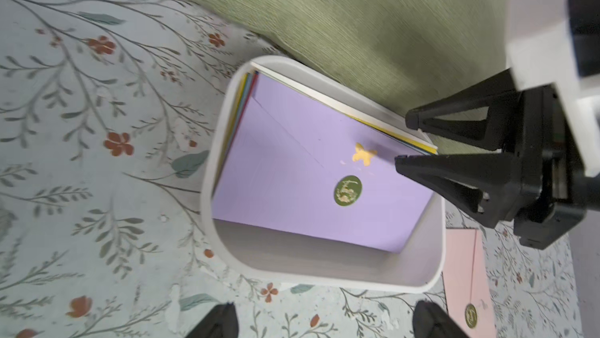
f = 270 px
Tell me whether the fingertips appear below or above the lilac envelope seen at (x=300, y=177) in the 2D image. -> Below.
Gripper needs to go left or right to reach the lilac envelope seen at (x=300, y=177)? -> Left.
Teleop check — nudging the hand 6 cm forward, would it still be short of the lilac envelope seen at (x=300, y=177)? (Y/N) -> Y.
